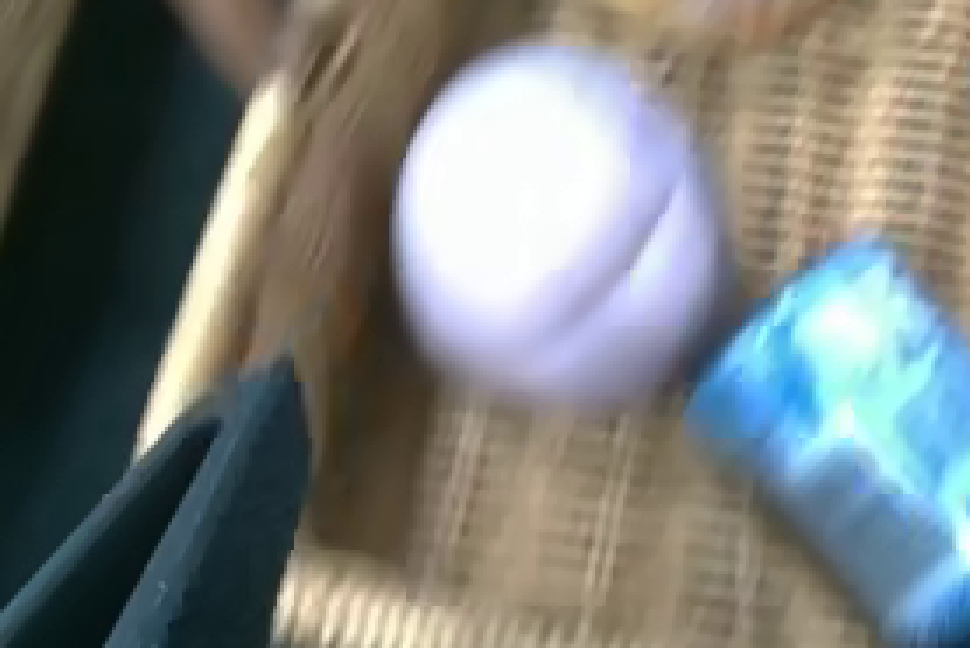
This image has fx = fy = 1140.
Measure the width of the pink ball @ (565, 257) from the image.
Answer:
The real width of the pink ball @ (565, 257) is roughly 5.9 cm.
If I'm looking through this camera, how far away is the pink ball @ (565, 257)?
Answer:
Measured from the camera, the pink ball @ (565, 257) is 19.9 cm away.
